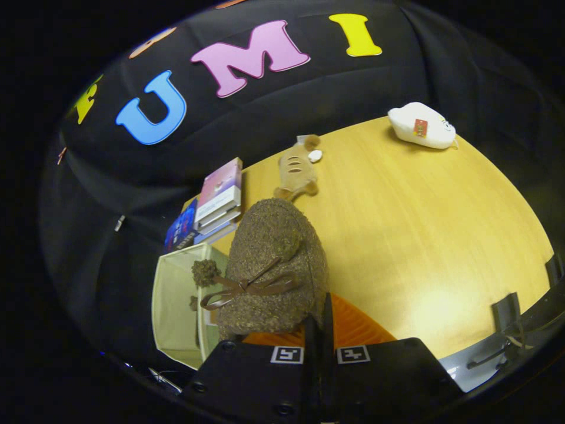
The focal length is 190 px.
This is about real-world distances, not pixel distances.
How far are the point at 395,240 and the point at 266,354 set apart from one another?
333 millimetres

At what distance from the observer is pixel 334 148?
0.591 meters

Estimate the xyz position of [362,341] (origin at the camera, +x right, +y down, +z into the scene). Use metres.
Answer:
(0.034, 0.071, 0.066)

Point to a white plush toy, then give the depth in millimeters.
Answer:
(422, 125), 305 millimeters

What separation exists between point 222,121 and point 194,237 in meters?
0.493

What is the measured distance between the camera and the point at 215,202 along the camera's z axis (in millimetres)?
525

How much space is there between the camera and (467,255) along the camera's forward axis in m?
0.204

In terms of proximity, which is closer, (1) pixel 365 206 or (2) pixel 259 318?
(2) pixel 259 318

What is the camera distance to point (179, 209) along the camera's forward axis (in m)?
1.004

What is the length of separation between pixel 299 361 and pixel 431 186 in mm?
443

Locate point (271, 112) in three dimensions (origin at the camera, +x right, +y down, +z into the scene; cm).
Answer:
(-6.3, -42.9, 64.0)

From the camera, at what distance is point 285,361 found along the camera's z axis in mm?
53

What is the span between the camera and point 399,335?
0.197 meters

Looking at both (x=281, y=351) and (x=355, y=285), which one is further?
(x=355, y=285)

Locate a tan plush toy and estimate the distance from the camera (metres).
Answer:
[296, 168], 0.497 metres

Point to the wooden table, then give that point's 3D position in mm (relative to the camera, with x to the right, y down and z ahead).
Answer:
[422,235], at (252, 49, 281)

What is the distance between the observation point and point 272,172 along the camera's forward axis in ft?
2.164

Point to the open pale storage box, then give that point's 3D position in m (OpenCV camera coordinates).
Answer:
(172,300), at (-0.273, 0.226, 0.354)

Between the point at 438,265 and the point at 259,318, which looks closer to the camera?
the point at 259,318

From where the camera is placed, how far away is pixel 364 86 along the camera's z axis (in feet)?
1.813

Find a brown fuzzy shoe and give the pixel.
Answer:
(275, 265)

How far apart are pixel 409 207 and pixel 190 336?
607 mm
